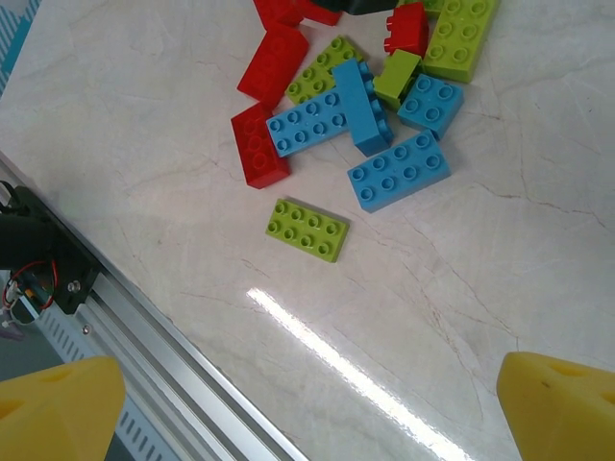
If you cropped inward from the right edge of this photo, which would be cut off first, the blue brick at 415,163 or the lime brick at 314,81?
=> the blue brick
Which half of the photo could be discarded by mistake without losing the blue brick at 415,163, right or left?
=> left
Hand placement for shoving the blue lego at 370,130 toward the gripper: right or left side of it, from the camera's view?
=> right
